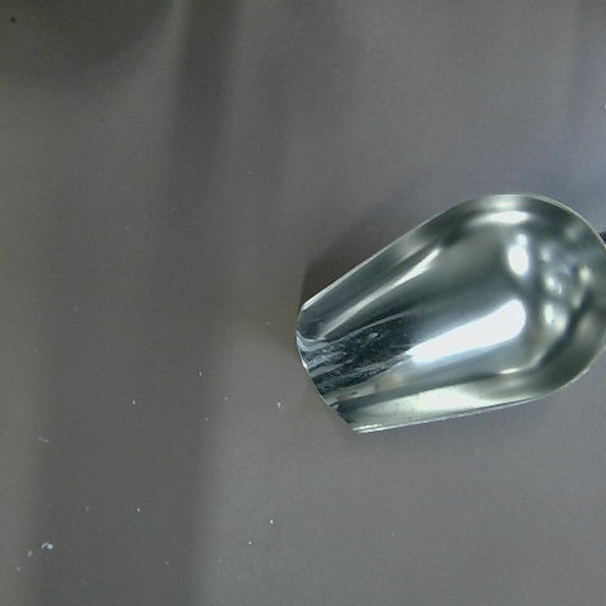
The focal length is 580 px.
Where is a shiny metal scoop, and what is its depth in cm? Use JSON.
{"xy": [486, 308], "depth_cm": 27.6}
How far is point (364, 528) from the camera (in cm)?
30.9
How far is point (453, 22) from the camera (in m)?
0.290
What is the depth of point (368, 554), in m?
0.310
